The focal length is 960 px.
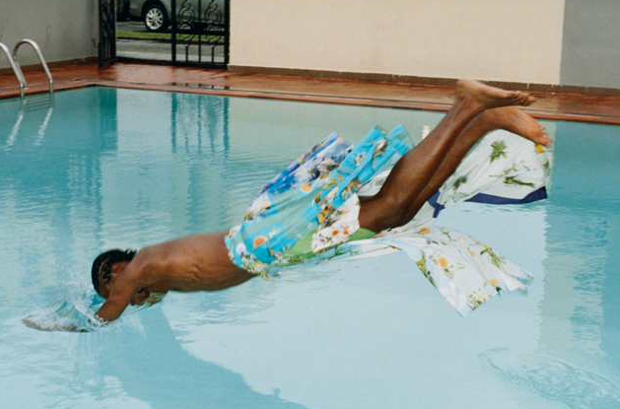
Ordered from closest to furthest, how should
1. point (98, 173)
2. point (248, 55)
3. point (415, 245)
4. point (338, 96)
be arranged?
point (415, 245) < point (98, 173) < point (338, 96) < point (248, 55)

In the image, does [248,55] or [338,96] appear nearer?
[338,96]

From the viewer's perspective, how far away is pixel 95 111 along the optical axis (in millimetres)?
10012

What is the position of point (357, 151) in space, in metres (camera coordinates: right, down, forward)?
(0.16, -0.18, 3.31)

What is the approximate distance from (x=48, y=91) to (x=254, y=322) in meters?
7.23

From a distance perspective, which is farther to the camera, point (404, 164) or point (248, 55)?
point (248, 55)

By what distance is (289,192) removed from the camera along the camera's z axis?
3.40m

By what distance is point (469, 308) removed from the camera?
3.17m

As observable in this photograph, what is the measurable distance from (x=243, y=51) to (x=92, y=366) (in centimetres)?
961

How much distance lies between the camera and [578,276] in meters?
5.23

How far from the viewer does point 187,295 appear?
477cm

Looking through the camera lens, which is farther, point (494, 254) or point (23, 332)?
point (23, 332)

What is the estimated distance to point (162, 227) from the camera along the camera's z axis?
18.9 ft

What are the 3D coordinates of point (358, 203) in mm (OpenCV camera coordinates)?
(163, -3, 3316)

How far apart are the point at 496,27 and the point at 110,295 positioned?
8877 mm

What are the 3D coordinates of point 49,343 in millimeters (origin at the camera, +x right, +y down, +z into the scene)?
(-1125, 603, 4106)

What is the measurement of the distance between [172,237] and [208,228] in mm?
304

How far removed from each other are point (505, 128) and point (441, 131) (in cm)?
21

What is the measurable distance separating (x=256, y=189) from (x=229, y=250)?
331 centimetres

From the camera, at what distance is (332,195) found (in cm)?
329

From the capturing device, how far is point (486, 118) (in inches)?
126

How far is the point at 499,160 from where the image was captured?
3.62 m

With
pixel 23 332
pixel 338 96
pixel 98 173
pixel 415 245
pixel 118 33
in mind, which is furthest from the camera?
pixel 118 33
